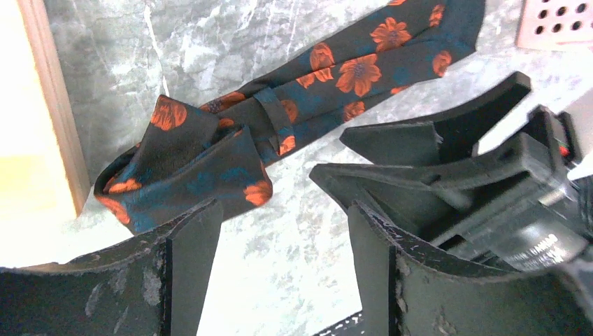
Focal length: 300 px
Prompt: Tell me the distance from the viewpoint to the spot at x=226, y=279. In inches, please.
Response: 10.0 inches

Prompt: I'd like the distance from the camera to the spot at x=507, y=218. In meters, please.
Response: 0.131 meters

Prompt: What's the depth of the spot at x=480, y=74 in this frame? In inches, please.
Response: 12.7 inches

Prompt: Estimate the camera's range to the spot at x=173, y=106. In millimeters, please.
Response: 163 millimeters

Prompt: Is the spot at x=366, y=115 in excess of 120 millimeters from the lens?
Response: yes

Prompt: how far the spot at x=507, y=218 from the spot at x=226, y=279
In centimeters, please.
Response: 20.9 centimeters

